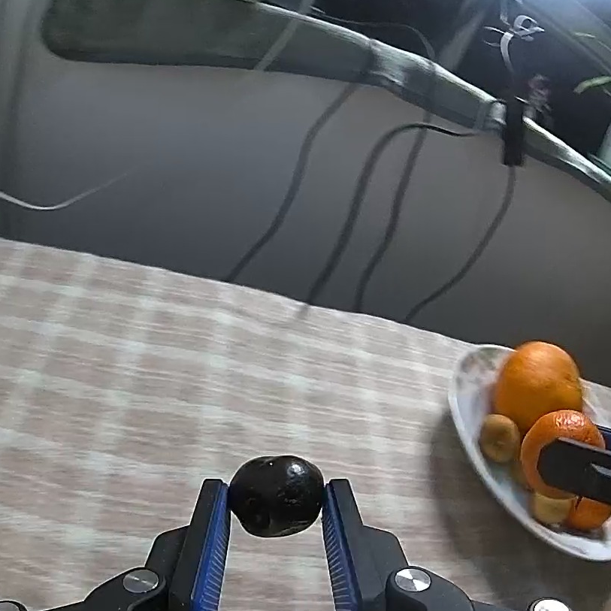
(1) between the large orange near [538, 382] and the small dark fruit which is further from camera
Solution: The large orange.
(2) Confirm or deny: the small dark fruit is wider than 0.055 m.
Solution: No.
